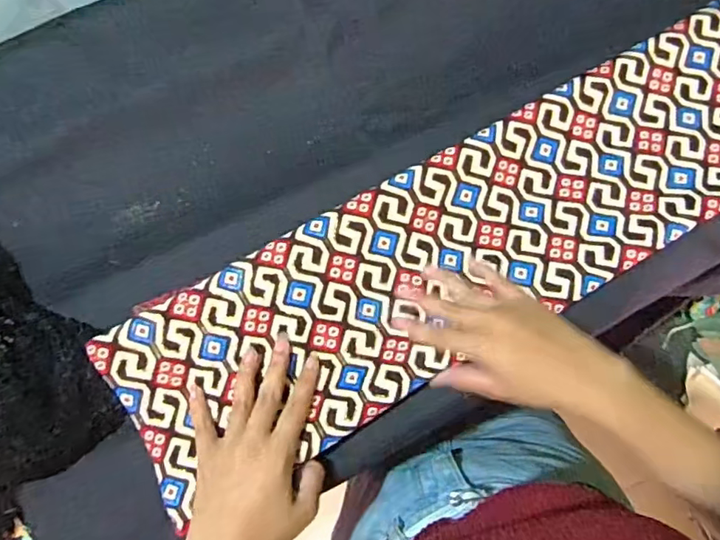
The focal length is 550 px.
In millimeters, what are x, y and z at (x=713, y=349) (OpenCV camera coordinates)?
(439, 99, 645)

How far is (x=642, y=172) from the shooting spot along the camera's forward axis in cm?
43.8

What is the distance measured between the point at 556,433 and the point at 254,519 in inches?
13.95

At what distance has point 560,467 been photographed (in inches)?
18.18

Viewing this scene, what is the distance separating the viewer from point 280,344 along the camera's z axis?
0.43 m

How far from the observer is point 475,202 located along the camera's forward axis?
448 millimetres

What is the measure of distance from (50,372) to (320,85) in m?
0.32

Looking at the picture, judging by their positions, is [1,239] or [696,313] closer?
[1,239]

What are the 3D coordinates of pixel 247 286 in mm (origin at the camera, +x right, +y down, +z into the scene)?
(-87, 13, 435)

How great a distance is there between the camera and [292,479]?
0.40 metres

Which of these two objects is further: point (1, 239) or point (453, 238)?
point (1, 239)

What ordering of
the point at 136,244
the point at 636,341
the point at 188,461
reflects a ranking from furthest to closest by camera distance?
the point at 636,341 → the point at 136,244 → the point at 188,461

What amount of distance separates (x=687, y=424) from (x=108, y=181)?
0.51m

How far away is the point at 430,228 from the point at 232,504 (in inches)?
9.87

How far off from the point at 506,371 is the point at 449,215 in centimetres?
13.6

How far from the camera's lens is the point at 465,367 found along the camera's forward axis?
0.41 meters

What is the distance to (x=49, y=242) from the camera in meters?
0.51

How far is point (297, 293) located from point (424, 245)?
0.11 metres

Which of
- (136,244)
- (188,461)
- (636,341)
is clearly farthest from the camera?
(636,341)

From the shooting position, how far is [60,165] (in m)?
0.51

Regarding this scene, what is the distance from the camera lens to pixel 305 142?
1.656 feet

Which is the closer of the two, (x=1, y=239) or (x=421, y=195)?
(x=421, y=195)

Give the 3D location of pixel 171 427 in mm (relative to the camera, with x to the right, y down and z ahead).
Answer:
(-144, 121, 434)
